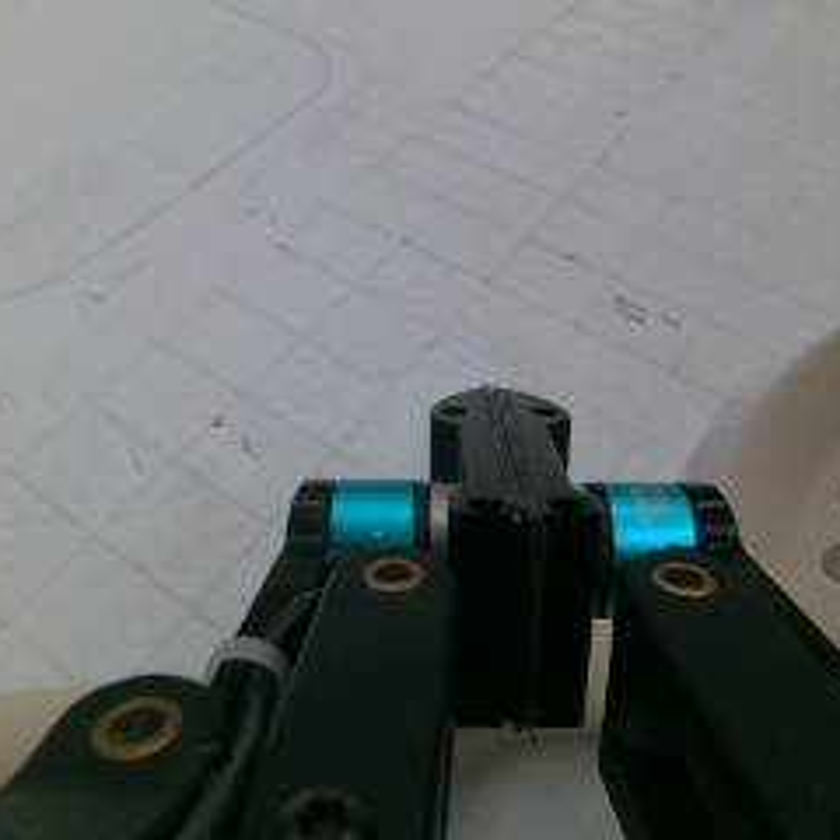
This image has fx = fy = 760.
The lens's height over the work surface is 12.3 cm.
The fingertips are 2.9 cm off the work surface.
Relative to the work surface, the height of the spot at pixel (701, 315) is 0.0 cm.
